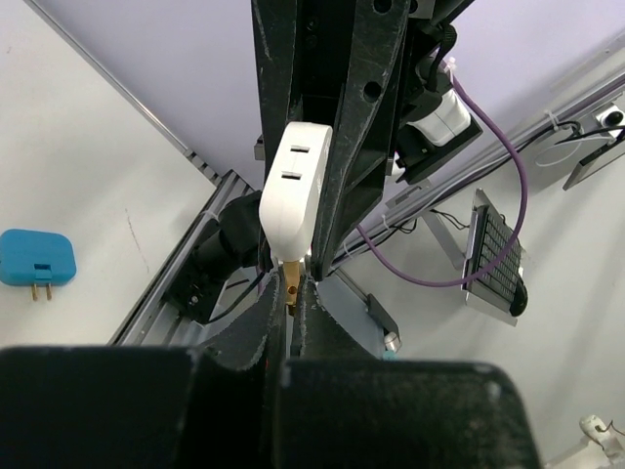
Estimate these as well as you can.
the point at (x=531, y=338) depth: 112.1 cm
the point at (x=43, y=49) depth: 56.6 cm
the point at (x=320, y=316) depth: 10.0 cm
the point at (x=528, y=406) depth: 128.2 cm
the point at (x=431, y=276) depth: 100.2 cm
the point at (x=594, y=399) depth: 124.1 cm
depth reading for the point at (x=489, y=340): 113.4 cm
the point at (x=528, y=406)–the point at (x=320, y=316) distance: 149.9 cm
